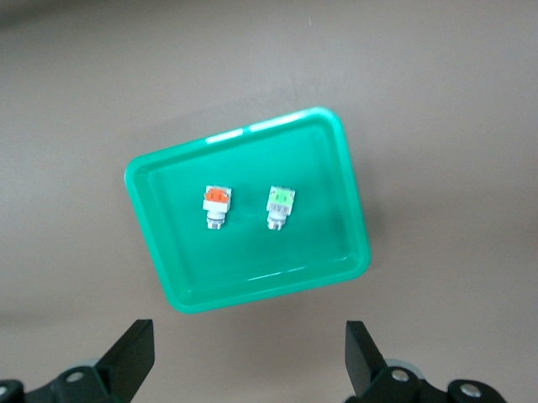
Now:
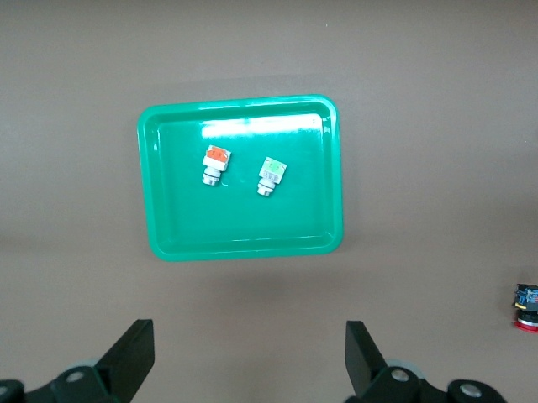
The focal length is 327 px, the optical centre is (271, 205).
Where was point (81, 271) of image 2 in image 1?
[105, 335]
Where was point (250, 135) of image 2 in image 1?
[249, 165]
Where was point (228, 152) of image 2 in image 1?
[228, 190]
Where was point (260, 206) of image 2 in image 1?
[273, 238]
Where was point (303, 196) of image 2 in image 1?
[318, 219]
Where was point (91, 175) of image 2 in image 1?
[91, 239]
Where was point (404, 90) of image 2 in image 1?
[413, 80]
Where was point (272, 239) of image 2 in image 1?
[294, 271]
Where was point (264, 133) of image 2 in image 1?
[263, 160]
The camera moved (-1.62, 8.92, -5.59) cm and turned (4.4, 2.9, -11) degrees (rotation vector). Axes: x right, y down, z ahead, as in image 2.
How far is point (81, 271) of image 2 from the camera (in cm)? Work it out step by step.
Match in image 1: (105, 335)
Lens distortion: small
With the camera's turn undone = (105, 335) rotated by (-4.4, -2.9, 11) degrees = (52, 331)
Shift in y = 331 - 271 = 60 px
Pixels from centre = 331 - 205 = 126 px
Depth = (focal length · move down - pixels from centre · move ahead) / shift = (327 · 8.92 - 126 · (-5.59)) / 60 = (2916.84 - (-704.34)) / 60 = 3621.18 / 60 = 60.4 cm
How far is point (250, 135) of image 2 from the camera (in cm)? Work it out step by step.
Match in image 1: (249, 165)
Lens distortion: small
With the camera's turn undone = (249, 165) rotated by (-4.4, -2.9, 11) degrees = (238, 185)
Shift in y = 185 - 135 = 50 px
Pixels from centre = 185 - 205 = -20 px
Depth = (focal length · move down - pixels from centre · move ahead) / shift = (327 · 8.92 - (-20) · (-5.59)) / 50 = (2916.84 - 111.8) / 50 = 2805.04 / 50 = 56.1 cm
